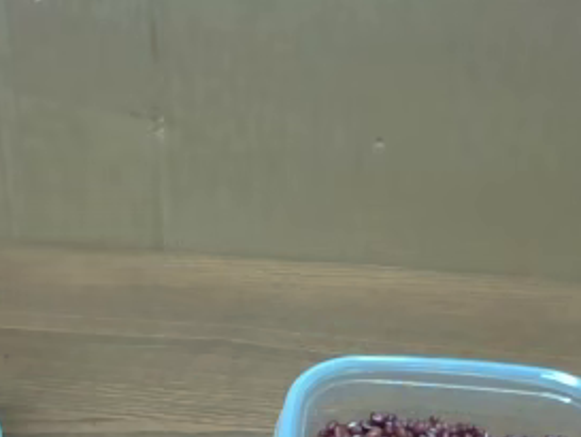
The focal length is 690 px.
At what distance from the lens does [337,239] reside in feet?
2.06

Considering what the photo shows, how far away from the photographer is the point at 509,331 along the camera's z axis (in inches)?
20.56

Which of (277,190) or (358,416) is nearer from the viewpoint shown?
(358,416)

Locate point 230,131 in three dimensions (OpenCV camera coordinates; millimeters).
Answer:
(-51, -74, 606)

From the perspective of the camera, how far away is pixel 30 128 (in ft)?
2.05

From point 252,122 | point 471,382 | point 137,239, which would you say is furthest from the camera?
point 137,239

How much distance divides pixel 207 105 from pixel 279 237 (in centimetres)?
13.3

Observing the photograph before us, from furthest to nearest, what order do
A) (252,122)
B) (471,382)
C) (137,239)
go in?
(137,239), (252,122), (471,382)

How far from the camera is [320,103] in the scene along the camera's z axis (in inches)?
23.24

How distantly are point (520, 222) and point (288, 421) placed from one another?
38.0 centimetres

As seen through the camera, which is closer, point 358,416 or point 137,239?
point 358,416

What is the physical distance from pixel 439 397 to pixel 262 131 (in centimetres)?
32.5

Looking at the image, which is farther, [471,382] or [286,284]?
[286,284]

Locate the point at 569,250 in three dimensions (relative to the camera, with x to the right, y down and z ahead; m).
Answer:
(0.247, 0.029, 0.609)

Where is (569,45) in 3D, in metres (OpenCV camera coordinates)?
(0.220, -0.134, 0.553)

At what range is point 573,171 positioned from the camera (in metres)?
0.59

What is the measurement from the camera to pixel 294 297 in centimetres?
56.5

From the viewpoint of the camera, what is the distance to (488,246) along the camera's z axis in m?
0.61

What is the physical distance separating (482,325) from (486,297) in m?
0.05

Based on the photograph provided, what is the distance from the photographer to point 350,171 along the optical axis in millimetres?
607

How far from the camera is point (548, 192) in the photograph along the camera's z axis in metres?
0.59

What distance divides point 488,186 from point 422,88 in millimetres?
102

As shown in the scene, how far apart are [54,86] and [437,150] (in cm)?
33.4
